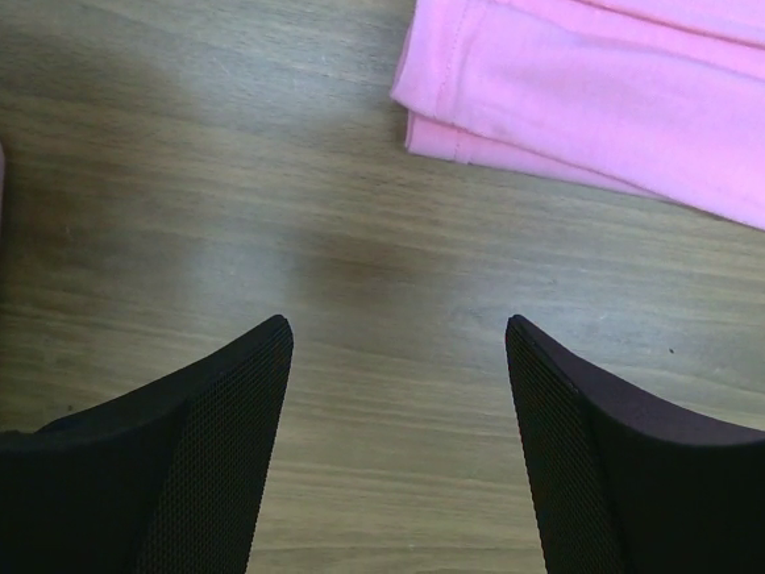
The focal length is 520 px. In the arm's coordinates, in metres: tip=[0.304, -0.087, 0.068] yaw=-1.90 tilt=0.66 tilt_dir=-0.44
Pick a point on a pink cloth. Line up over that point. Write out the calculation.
Pink cloth: at (724, 142)
Going straight down, the gripper lands at: (389, 272)
Error right in the picture: about 0.134 m
Error up in the picture: about 0.050 m
Picture right, in the arm's axes = (cos(yaw), sin(yaw)) = (cos(-1.90), sin(-1.90)) = (-0.323, -0.946)
Picture up, in the arm's axes = (-sin(yaw), cos(yaw)) = (0.946, -0.323)
Move = error right * picture right + error up * picture up = 0.134 * (-0.323, -0.946) + 0.050 * (0.946, -0.323) = (0.004, -0.143) m
New position = tip + move = (0.304, -0.087) + (0.004, -0.143) = (0.308, -0.230) m
Length of the move = sqrt(0.004^2 + (-0.143)^2) = 0.143 m
Lined up before the move (within 0.02 m)? 0.143 >= 0.02, so no
